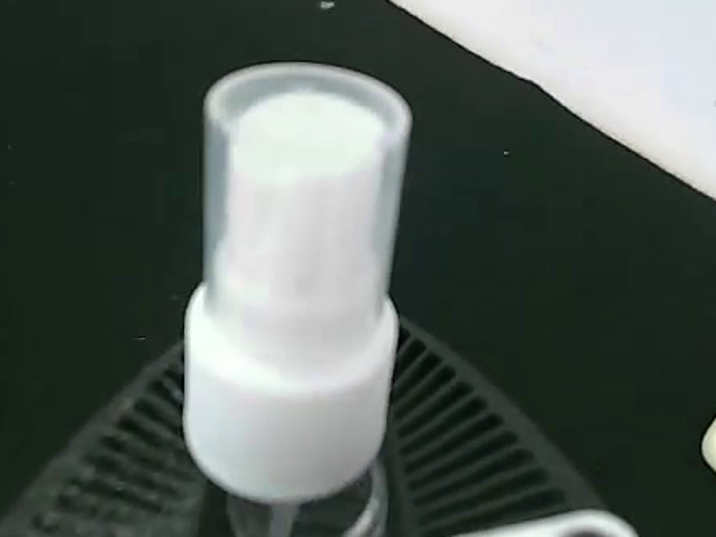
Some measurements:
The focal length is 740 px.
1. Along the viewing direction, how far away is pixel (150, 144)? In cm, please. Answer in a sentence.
Measured from the camera, pixel (150, 144) is 26.5 cm away.
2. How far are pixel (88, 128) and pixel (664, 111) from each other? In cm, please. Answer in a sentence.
The actual distance between pixel (88, 128) and pixel (664, 111) is close to 24.8 cm.
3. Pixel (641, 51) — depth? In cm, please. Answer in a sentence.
Pixel (641, 51) lies at roughly 32.9 cm from the camera.
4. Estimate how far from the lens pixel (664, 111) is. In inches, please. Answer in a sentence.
The depth of pixel (664, 111) is 13.2 in.
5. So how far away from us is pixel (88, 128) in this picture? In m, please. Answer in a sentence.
In this image, the depth of pixel (88, 128) is roughly 0.265 m.
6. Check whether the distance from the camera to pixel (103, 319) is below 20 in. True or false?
true
